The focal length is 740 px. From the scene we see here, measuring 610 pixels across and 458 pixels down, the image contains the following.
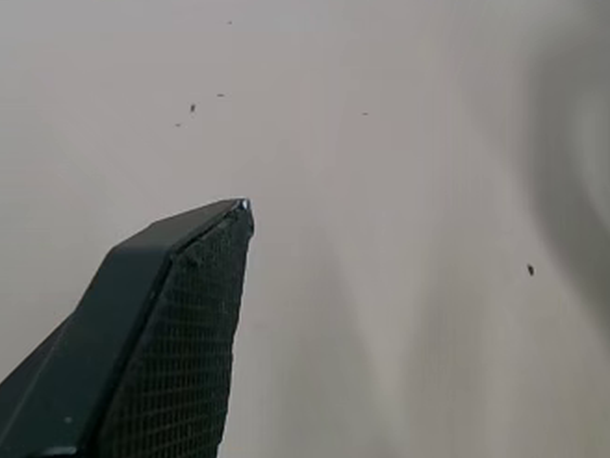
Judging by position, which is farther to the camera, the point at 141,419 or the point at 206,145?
the point at 206,145

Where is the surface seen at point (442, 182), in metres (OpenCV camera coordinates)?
(0.043, -0.015, 0.227)

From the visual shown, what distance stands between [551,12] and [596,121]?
3.10 inches

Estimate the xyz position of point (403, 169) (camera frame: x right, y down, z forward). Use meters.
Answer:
(0.032, -0.019, 0.231)

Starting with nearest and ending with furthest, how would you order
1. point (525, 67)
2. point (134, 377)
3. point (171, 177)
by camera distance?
point (134, 377) < point (171, 177) < point (525, 67)

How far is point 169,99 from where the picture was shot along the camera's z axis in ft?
0.83

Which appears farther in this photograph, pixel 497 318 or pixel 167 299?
pixel 497 318

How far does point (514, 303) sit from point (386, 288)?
34mm

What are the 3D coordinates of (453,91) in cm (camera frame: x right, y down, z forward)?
(5.5, -5.0, 26.2)

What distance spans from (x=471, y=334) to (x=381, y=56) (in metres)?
0.13

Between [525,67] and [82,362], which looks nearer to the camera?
[82,362]

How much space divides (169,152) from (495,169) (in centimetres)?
10.3

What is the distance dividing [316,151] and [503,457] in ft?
0.37

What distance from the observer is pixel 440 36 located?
28.8cm

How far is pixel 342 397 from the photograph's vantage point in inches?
6.71

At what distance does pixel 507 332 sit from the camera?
0.18 metres

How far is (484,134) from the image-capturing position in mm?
245

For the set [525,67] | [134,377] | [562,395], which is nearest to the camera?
[134,377]

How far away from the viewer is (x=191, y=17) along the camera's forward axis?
11.39 inches

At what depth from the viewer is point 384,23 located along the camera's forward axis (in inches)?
11.51

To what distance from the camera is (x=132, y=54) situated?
0.887 feet

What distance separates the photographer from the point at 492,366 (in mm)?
177

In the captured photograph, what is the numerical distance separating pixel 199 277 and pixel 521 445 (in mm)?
107
